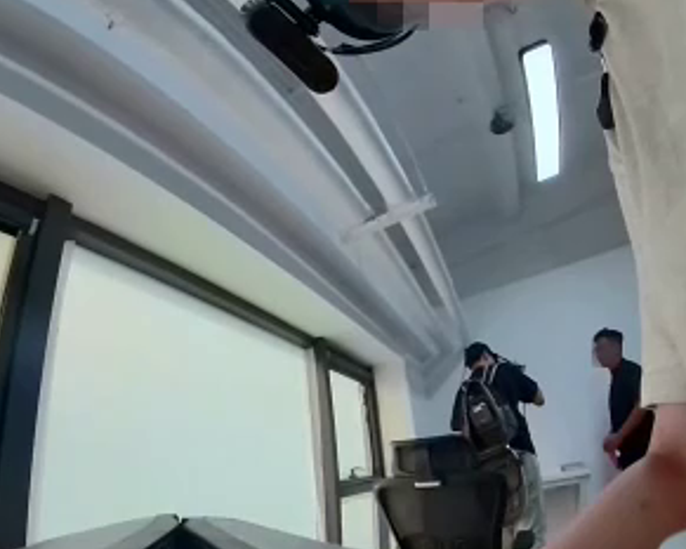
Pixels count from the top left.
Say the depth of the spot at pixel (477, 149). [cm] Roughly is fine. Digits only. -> 323
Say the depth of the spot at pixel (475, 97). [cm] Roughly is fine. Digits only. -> 276
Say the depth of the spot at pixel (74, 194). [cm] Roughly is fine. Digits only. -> 83
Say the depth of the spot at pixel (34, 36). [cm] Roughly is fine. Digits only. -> 62
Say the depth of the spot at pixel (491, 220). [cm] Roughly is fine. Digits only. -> 406
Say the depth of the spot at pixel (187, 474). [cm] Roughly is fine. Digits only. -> 100
